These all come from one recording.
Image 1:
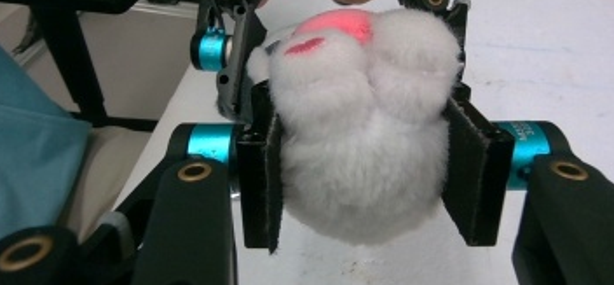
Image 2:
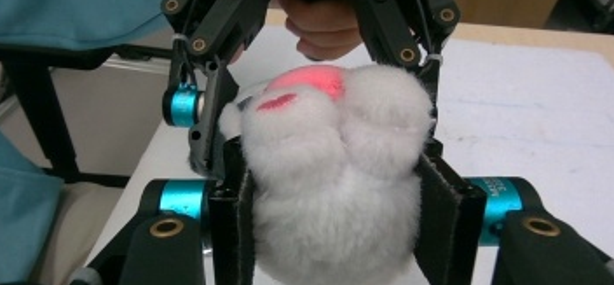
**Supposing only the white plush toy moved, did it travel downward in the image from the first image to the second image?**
yes

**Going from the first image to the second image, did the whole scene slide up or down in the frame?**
down

